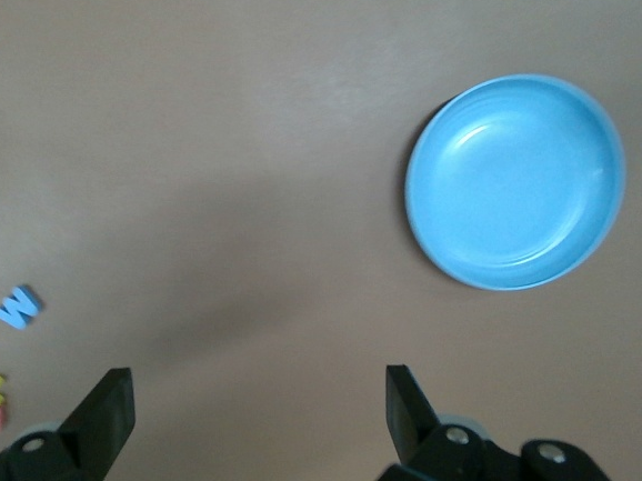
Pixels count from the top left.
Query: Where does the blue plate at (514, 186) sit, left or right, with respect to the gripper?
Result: Pretty sure it's right.
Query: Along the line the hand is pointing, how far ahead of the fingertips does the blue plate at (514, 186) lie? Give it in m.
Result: That'd be 0.253 m.
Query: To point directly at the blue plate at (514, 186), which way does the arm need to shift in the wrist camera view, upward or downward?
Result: The answer is up.
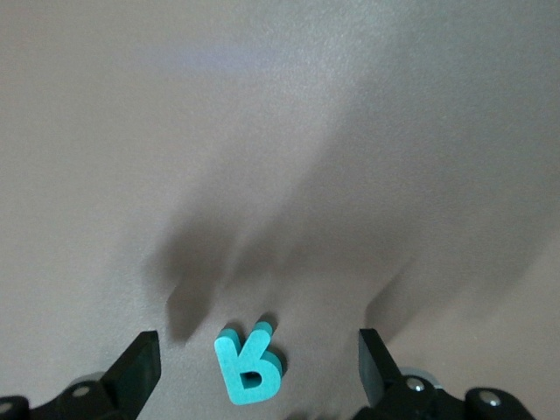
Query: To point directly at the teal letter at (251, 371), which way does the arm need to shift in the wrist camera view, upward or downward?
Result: The answer is down.
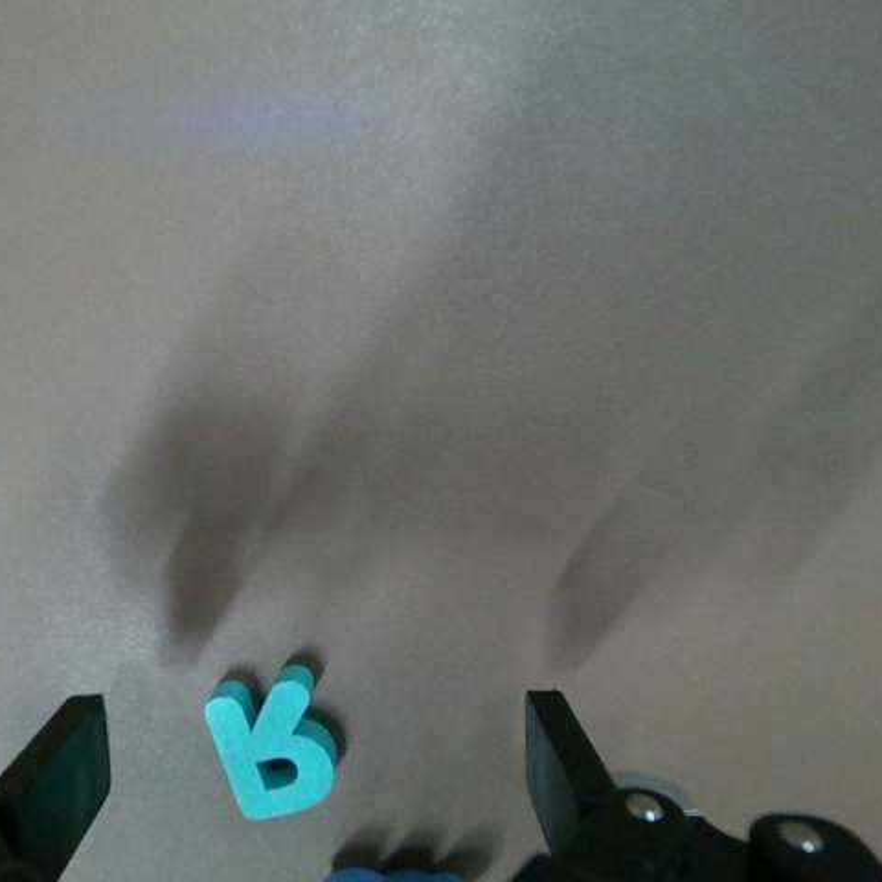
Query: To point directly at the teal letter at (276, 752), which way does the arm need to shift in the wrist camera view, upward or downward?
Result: The answer is down.
